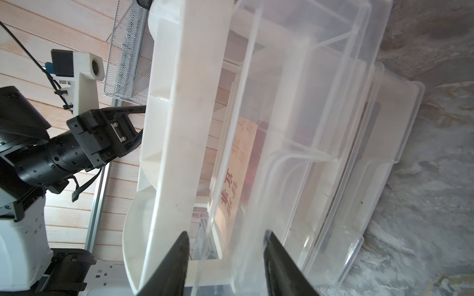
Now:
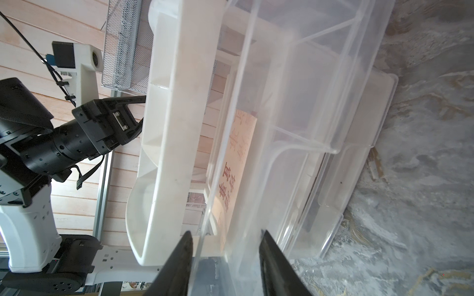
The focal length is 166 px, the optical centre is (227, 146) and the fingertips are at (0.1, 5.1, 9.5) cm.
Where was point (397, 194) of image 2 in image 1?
[402, 199]
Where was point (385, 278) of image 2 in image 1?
[395, 286]
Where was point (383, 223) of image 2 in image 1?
[389, 229]
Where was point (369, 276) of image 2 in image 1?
[379, 284]
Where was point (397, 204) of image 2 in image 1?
[403, 210]
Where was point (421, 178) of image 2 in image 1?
[424, 183]
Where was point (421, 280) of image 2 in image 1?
[432, 287]
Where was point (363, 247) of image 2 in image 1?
[370, 255]
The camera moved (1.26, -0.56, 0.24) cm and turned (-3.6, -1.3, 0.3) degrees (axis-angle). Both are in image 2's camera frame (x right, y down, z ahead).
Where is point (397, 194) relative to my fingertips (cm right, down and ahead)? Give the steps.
Match in image 1: (402, 199)
Lens distortion: small
Corrected for the turn = (402, 199) rotated by (3.6, 1.3, -0.3) degrees = (407, 188)
Disparity in x = 407 − 397 = 10 px
Pixels from centre = 407 − 227 = 180 px
Depth = (focal length × move right − pixels from centre × move ahead) ÷ disparity = (166 × 1.26 − 180 × 0.24) ÷ 10 = (209.16 − 43.2) ÷ 10 = 165.96 ÷ 10 = 16.6 cm
Right of the camera ≈ 17.1 cm
Down from the camera ≈ 4.5 cm
From the fingertips = (right, down, depth) − fingertips = (17.1, 4.5, 16.6) − (0.1, 5.1, 9.5) = (17.0, -0.6, 7.1) cm
Would closing now pinch that exact spot? no
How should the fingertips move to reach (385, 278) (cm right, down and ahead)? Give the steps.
Match in image 1: (395, 286)
Lens distortion: small
Corrected for the turn = (395, 286) rotated by (3.6, 1.3, -0.3) degrees = (395, 271)
Disparity in x = 395 − 385 = 10 px
Pixels from centre = 395 − 227 = 168 px
Depth = (focal length × move right − pixels from centre × move ahead) ÷ disparity = (166 × 1.26 − 168 × 0.24) ÷ 10 = (209.16 − 40.32) ÷ 10 = 168.84 ÷ 10 = 16.9 cm
Right of the camera ≈ 16.2 cm
Down from the camera ≈ 12.6 cm
From the fingertips = (right, down, depth) − fingertips = (16.2, 12.6, 16.9) − (0.1, 5.1, 9.5) = (16.1, 7.5, 7.4) cm
Would closing now pinch that exact spot? no
